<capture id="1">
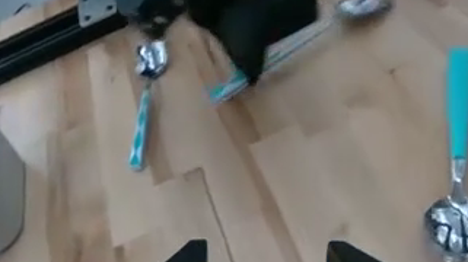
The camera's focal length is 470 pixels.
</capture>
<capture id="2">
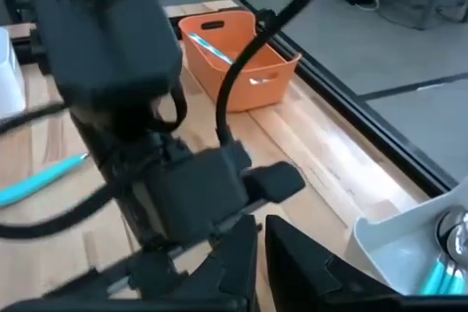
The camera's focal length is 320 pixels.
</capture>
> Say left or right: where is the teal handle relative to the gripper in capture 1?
right
